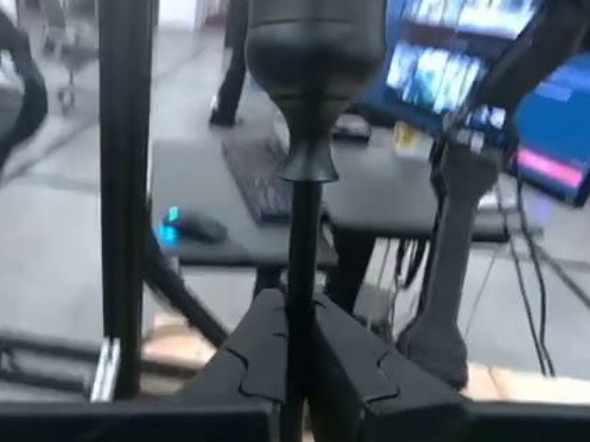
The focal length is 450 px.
> Tell me whether the bulb-shaped cup @ <313, 43> is closer to the camera than the spot at pixel <554, 162>. (Y/N)
Y
> Would you say the spot at pixel <201, 349> or the spot at pixel <310, 131> is farther from the camera? Tell me briefly.
The spot at pixel <201, 349> is deeper.
> Using depth, how far is the bulb-shaped cup @ <313, 43> from the spot at pixel <201, 349>? Roughly is fine. Tell me briefly.
Roughly 64 centimeters.
> Okay, the spot at pixel <106, 424> versus the spot at pixel <16, 350>: which one's closer to the camera? Tell me briefly.
The spot at pixel <106, 424> sits closer.
> Tell me if the spot at pixel <236, 234> is nearer to the camera than 50 centimeters. (Y/N)
N
